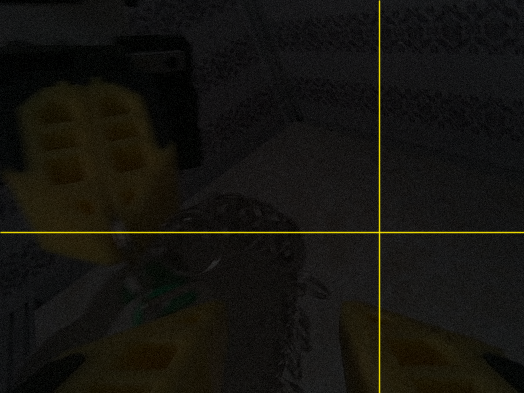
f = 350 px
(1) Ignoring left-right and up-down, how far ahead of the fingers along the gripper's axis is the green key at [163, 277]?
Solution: 1.8 cm
